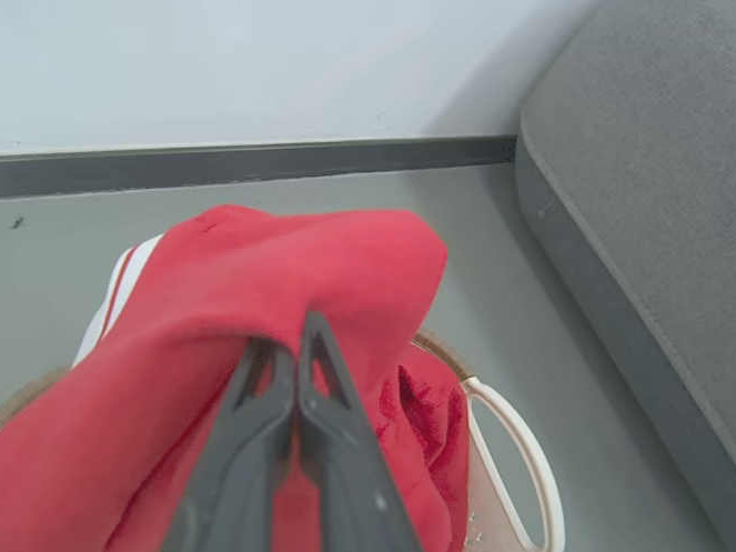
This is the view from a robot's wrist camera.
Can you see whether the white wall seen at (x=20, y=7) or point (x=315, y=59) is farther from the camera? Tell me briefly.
My answer is point (x=315, y=59).
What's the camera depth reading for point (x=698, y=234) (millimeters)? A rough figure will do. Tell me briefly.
It's 452 millimetres away.
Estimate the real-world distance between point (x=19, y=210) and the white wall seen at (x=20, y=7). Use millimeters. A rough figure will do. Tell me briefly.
About 185 millimetres, straight-line.
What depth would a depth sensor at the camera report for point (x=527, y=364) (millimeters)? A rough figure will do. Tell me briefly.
Point (x=527, y=364) sits about 572 millimetres away.
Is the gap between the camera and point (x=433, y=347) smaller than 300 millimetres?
No.
